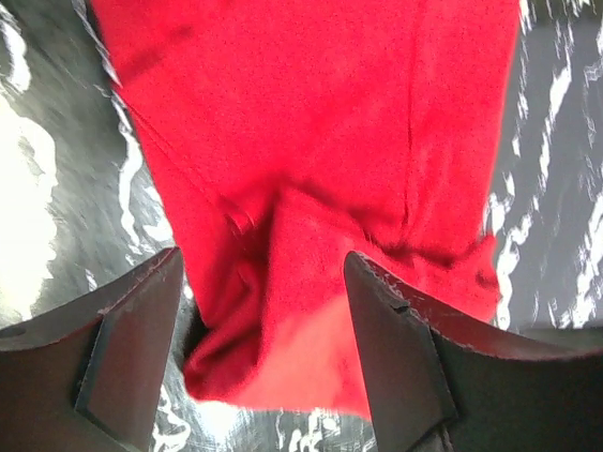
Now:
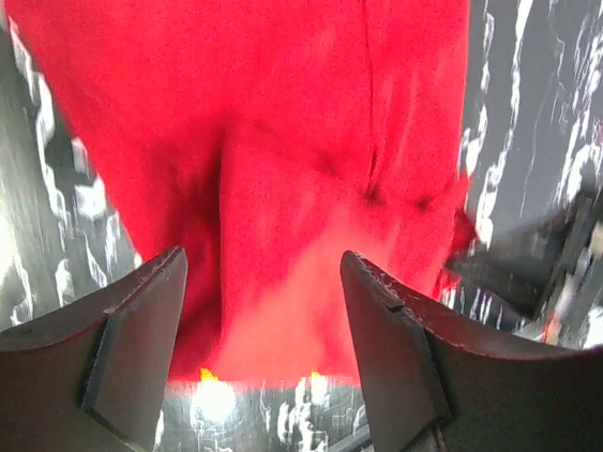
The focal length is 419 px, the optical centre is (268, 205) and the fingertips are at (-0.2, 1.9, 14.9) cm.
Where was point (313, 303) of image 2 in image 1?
[338, 345]
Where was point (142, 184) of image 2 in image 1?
[205, 234]
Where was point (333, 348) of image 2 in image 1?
[350, 387]
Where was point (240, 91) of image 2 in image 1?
[294, 156]
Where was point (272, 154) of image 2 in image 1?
[316, 210]
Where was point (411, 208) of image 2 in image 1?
[437, 265]
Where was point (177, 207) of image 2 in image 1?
[231, 254]
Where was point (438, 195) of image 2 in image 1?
[462, 255]
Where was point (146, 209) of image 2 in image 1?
[205, 255]
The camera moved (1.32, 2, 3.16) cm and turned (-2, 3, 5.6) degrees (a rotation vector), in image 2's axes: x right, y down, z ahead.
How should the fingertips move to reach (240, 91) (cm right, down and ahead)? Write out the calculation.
Match in image 1: (294, 156)
Lens distortion: small
Without the rotation = (294, 156) rotated by (2, -3, -5.6) degrees = (266, 140)
Parallax in y = 140 - 91 = 49 px
Pixels from centre = 140 - 205 = -65 px
Depth = (focal length · move down - pixels from centre · move ahead) / parallax = (419 · 2 - (-65) · 3.16) / 49 = (838 - (-205.4)) / 49 = 1043.4 / 49 = 21.3 cm
Right of the camera = (x - centre x) · depth / focal length = (240 - 268) · 21.3 / 419 = -1.4 cm
Down from the camera = (y - centre y) · depth / focal length = (91 - 205) · 21.3 / 419 = -5.8 cm
Offset = (right, down, depth) - fingertips = (-1.4, -5.8, 21.3) - (-0.2, 1.9, 14.9) = (-1.2, -7.7, 6.4) cm
Between the fingers? no
